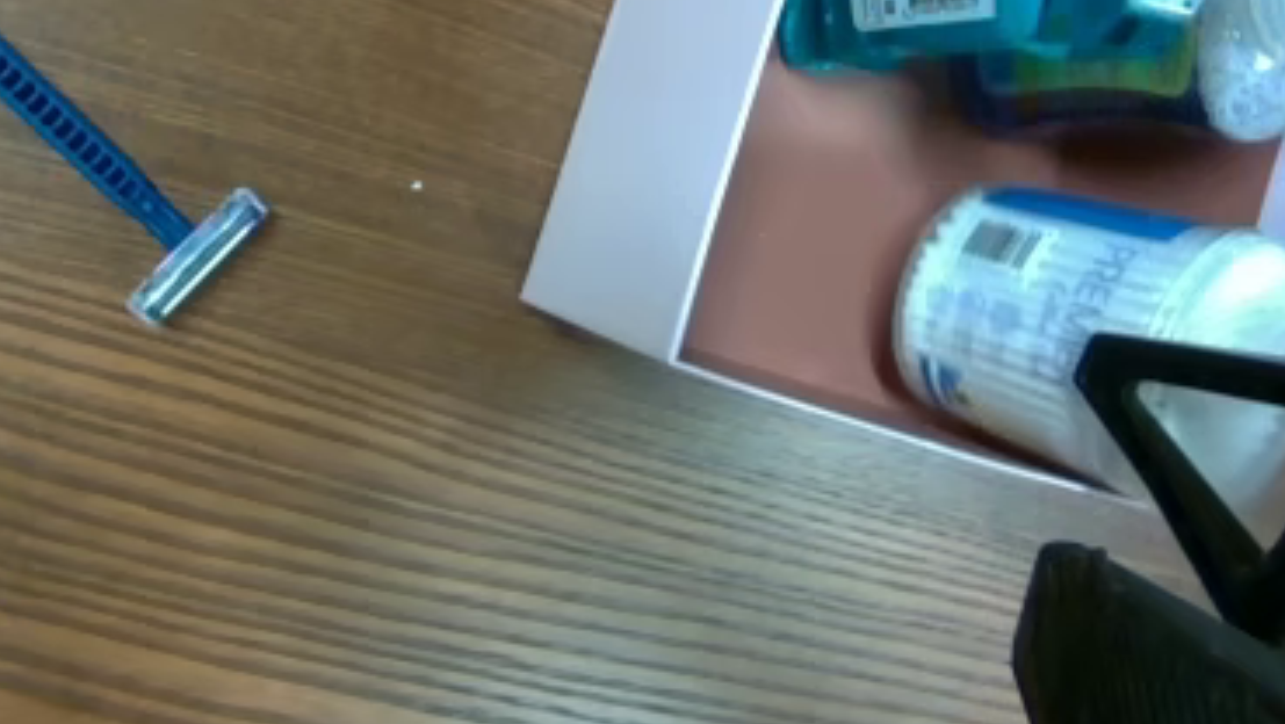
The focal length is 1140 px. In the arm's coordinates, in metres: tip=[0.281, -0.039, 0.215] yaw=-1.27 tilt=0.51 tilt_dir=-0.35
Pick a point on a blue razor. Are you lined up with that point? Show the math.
Blue razor: pixel (196, 245)
Going straight down, the gripper lands at: (211, 279)
Gap right in the picture ≈ -0.004 m
Gap up in the picture ≈ 0.010 m
Picture right, in the arm's axes = (cos(yaw), sin(yaw)) = (cos(-1.27), sin(-1.27)) = (0.296, -0.955)
Picture up, in the arm's axes = (-sin(yaw), cos(yaw)) = (0.955, 0.296)
Move = gap right · picture right + gap up · picture up = -0.004 · (0.296, -0.955) + 0.010 · (0.955, 0.296) = (0.008, 0.007) m
Goal = tip + move = (0.281, -0.039) + (0.008, 0.007) = (0.289, -0.032) m
Length of the move = √(0.008² + 0.007²) = 0.011 m
Lined up (within 0.02 m)? 0.011 < 0.02, so yes
